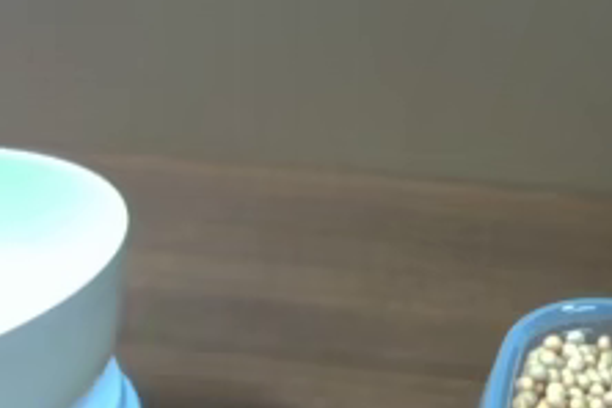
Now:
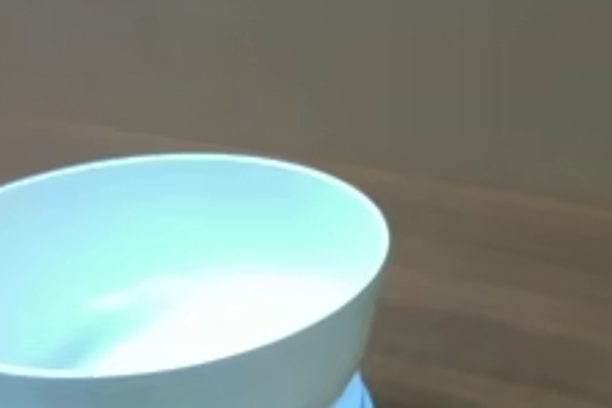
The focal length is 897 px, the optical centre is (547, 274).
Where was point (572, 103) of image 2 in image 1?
[345, 72]
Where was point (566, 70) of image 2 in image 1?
[336, 38]
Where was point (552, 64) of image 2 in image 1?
[321, 33]
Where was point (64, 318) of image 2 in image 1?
out of view
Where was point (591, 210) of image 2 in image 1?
[376, 180]
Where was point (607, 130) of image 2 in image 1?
[385, 98]
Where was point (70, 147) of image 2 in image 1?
out of view
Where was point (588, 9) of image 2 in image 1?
out of view
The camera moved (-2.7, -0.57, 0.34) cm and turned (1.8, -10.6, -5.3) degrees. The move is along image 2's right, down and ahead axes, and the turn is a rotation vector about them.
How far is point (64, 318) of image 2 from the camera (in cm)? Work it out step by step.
Match in image 1: out of view, so can't triangulate
Estimated depth ≈ 36.7 cm
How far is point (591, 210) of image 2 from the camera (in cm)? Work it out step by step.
Match in image 1: (376, 180)
Lens distortion: small
Corrected for the turn = (376, 180) rotated by (-1.8, 10.6, 5.3) degrees = (552, 202)
Shift in x = 552 - 591 = -39 px
Pixels from centre = 552 - 547 = 5 px
Depth = (focal length × move right - pixels from centre × move ahead) / shift = (897 × (-2.7) - 5 × 0.34) / (-39) = (-2421.9 - 1.7) / (-39) = -2423.6 / (-39) = 62.1 cm
